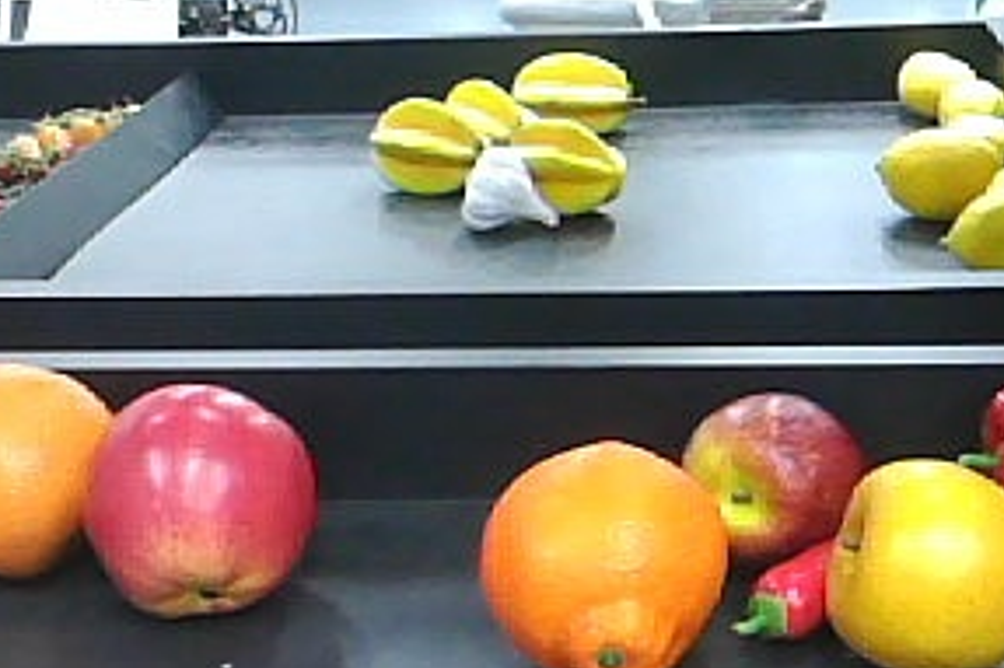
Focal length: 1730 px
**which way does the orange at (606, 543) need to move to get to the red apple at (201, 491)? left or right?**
left

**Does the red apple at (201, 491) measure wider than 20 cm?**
No.

